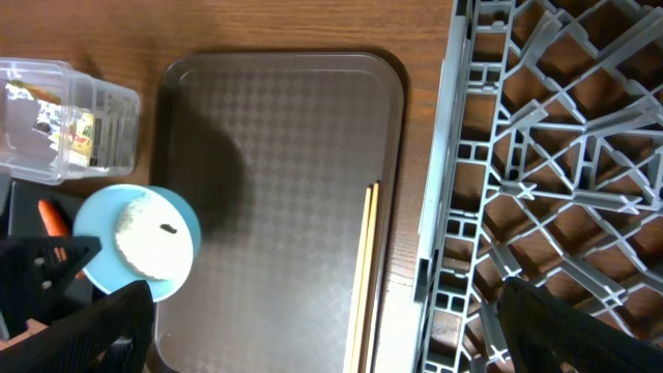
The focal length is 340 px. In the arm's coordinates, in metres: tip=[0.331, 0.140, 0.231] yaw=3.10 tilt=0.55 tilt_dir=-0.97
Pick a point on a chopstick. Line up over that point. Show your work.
Chopstick: at (357, 338)
Spot straight below the gripper: (416, 223)
Gap right in the picture ≈ -0.056 m
Gap up in the picture ≈ -0.118 m
Picture right, in the arm's axes = (cos(yaw), sin(yaw)) = (cos(3.10), sin(3.10)) = (-0.999, 0.042)
Picture up, in the arm's axes = (-sin(yaw), cos(yaw)) = (-0.042, -0.999)
Move = gap right × picture right + gap up × picture up = -0.056 × (-0.999, 0.042) + (-0.118) × (-0.042, -0.999) = (0.061, 0.116) m
Goal = tip + move = (0.331, 0.140) + (0.061, 0.116) = (0.392, 0.256) m
Distance to move = √(0.061² + 0.116²) = 0.131 m
Lined up already (within 0.02 m)? 0.131 ≥ 0.02, so no
